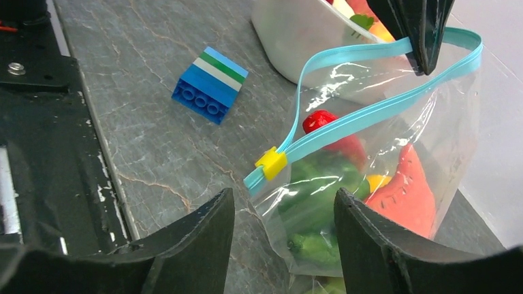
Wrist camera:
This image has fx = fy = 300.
[request] Give me the range from the camera to the light-blue zipper. Answer in a sentence.
[reply] It's roughly 0.223 meters from the lens.
[request] What's the range from the camera to the watermelon slice at (402,200)? Tell me briefly.
[reply] Somewhere near 0.239 meters.
[request] What lateral offset separates the light-blue zipper from the gripper's fingertips? Tell me briefly.
[reply] Approximately 0.137 meters right.
